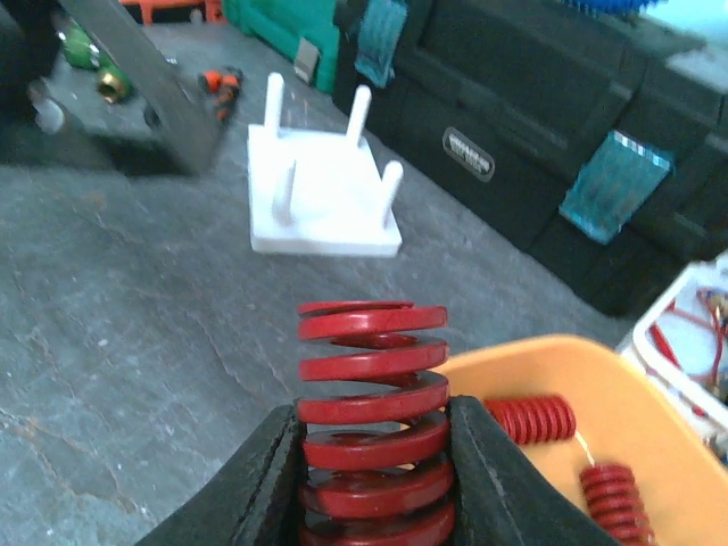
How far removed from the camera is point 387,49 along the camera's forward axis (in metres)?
0.412

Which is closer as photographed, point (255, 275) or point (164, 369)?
point (164, 369)

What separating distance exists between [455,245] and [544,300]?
3.54 inches

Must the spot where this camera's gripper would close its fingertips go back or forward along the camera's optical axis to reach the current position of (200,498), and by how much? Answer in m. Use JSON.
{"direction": "back", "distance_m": 0.039}

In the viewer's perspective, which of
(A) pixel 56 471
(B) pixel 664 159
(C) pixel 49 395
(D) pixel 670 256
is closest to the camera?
(A) pixel 56 471

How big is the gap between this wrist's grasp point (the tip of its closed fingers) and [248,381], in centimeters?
18.6

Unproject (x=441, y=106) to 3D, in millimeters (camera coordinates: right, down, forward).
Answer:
(74, -151, 404)

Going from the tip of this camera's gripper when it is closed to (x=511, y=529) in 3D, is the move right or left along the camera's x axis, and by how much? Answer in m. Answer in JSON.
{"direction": "right", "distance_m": 0.016}

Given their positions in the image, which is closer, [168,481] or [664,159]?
[168,481]

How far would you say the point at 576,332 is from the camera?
36.1 centimetres

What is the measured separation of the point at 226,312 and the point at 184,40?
437 millimetres

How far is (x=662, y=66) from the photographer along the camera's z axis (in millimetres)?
296

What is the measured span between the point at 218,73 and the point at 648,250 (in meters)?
0.454

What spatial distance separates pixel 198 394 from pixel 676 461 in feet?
0.878

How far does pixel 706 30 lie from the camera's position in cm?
41.1

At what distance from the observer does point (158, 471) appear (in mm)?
221

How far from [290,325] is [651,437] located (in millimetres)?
226

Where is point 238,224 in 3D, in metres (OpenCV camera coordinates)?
(-0.098, -0.037, 0.354)

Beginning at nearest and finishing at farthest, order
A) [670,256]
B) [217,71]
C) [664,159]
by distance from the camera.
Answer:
[664,159]
[670,256]
[217,71]

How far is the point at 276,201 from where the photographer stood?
0.332 metres

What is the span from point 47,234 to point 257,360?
175 mm

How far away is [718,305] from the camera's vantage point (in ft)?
1.345

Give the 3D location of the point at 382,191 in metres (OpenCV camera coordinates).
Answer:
(0.017, -0.060, 0.337)

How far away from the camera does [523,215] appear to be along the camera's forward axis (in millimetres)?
393

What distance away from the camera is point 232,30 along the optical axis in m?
0.613

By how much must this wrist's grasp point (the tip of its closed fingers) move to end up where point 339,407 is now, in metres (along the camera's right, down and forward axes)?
(-0.005, -0.008, -0.016)

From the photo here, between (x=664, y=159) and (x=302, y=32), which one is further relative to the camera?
(x=302, y=32)
